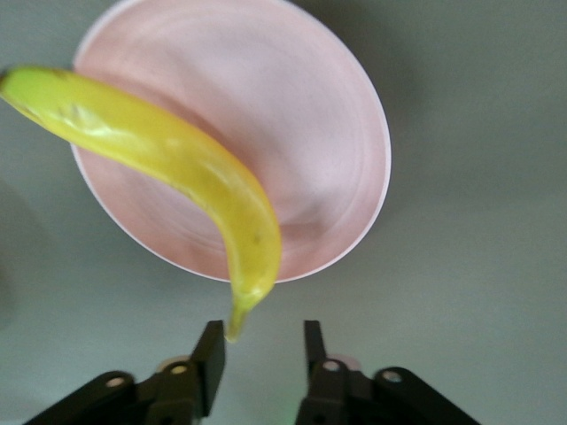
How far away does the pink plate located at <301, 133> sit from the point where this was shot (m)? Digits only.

0.209

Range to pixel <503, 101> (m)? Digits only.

0.187

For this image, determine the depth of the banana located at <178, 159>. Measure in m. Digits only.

0.166

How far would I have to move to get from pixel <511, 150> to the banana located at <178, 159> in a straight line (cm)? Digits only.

19.0

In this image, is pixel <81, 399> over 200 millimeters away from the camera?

No

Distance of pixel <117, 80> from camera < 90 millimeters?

No

